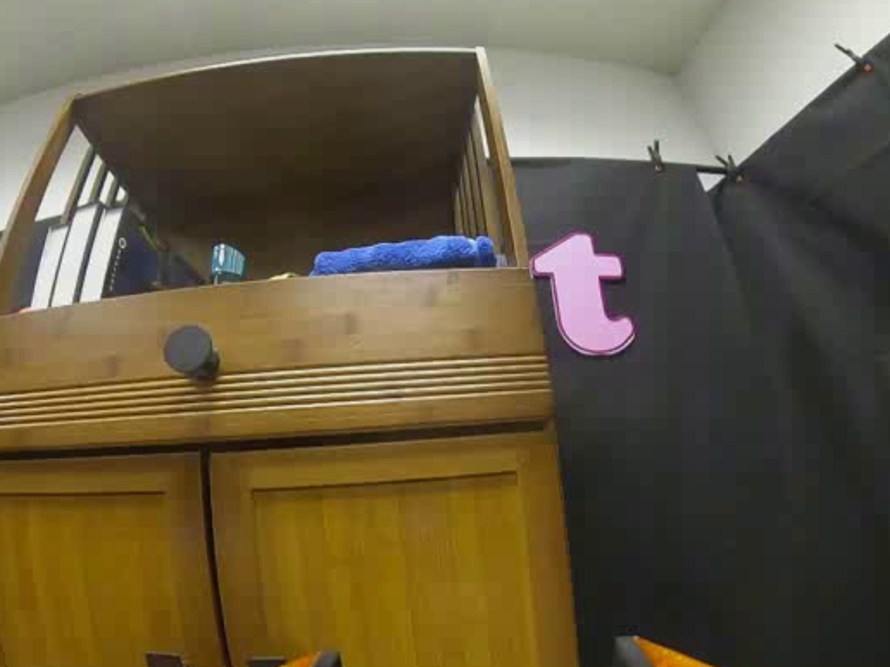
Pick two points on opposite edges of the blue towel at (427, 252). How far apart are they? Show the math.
Physical size ≈ 16.3 cm
Edge pixels: (315, 258), (494, 249)
Size in pixels = √((494 − 315)² + (258 − 249)²) = 179 px
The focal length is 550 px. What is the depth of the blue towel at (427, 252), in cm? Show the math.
Distance = focal length × physical size / size in pixels = 550 × 16.3 / 179 = 50.1 cm
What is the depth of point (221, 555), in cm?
37.4
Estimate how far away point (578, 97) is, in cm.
171.2
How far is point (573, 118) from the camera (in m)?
1.681
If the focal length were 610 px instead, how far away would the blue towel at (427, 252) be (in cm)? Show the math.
Distance = focal length × physical size / size in pixels = 610 × 16.3 / 179 = 55.5 cm
